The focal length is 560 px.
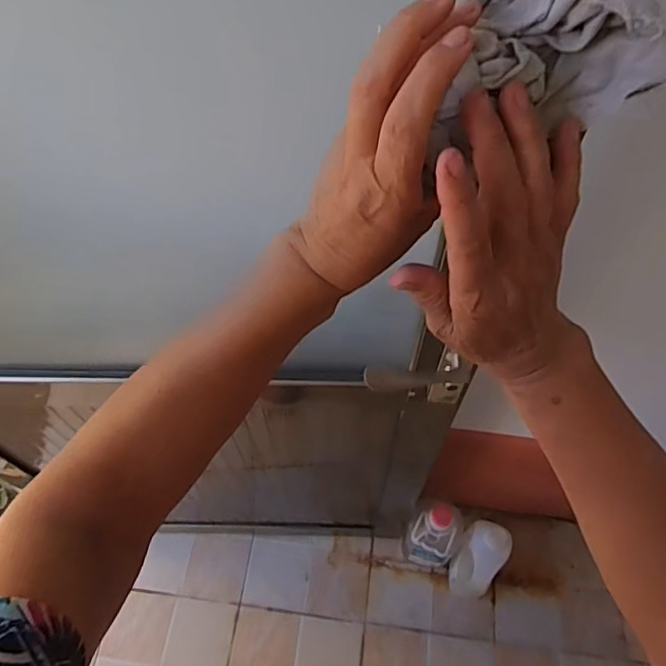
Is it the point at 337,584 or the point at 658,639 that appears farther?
the point at 337,584

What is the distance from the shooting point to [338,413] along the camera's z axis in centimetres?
154.0

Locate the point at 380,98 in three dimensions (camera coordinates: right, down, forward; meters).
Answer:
(0.021, -0.101, 0.241)

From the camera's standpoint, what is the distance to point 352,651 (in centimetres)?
130.3

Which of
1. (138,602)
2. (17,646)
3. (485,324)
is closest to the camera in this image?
(17,646)

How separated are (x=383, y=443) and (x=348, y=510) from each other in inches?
8.07

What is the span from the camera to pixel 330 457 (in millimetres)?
1532

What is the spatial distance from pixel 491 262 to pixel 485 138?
0.059m

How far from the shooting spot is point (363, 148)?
0.849 ft

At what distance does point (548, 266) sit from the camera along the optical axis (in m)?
0.305

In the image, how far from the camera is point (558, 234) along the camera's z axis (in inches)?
11.77

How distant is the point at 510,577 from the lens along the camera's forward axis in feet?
4.487

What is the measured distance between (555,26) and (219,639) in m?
1.410

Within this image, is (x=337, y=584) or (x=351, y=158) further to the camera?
(x=337, y=584)

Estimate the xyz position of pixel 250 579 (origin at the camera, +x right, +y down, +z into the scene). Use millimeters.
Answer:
(-204, 612, 1380)

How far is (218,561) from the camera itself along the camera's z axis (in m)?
1.393

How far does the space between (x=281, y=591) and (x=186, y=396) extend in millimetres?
1219

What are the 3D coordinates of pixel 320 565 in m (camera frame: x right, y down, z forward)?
(-0.031, 0.583, 1.399)

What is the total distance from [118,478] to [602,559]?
294mm

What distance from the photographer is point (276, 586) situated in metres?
1.377

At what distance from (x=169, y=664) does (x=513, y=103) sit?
1408mm

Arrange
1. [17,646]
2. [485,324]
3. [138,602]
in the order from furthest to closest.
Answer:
[138,602] > [485,324] > [17,646]
